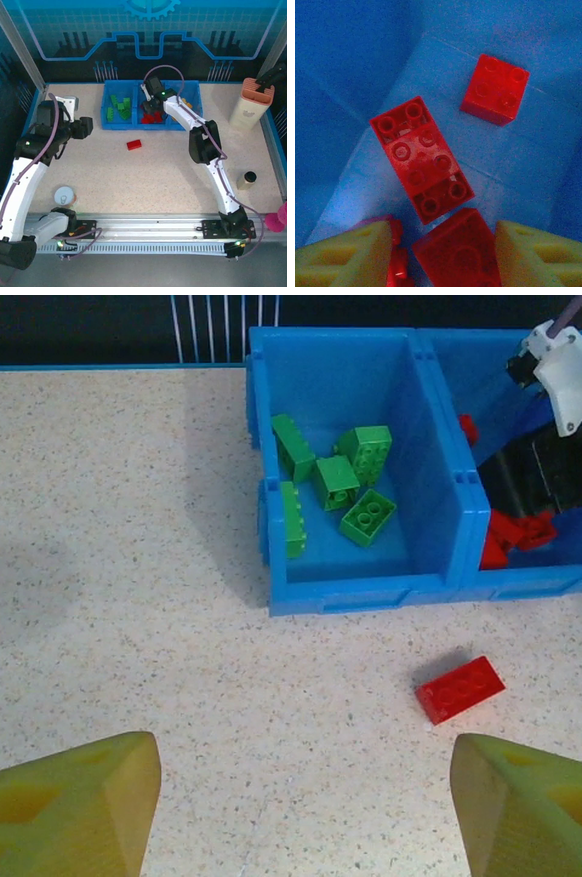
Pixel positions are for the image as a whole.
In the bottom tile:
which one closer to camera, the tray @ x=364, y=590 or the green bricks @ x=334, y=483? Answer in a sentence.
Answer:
The tray sits closer.
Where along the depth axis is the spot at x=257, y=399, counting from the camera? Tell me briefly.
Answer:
Maybe 37.2 centimetres.
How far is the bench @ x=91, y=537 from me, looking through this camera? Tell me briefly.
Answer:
Looks like 43.2 centimetres.
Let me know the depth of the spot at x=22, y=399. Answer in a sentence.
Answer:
I'd say 49.6 centimetres.
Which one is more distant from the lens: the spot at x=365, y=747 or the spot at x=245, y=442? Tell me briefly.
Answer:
Looks like the spot at x=245, y=442.
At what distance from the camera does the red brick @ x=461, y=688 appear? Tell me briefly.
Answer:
Estimated at 37.6 centimetres.
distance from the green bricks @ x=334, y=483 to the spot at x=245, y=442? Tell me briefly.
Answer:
Straight line: 12.0 centimetres.
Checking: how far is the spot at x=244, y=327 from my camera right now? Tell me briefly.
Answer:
Approximately 52.7 centimetres.
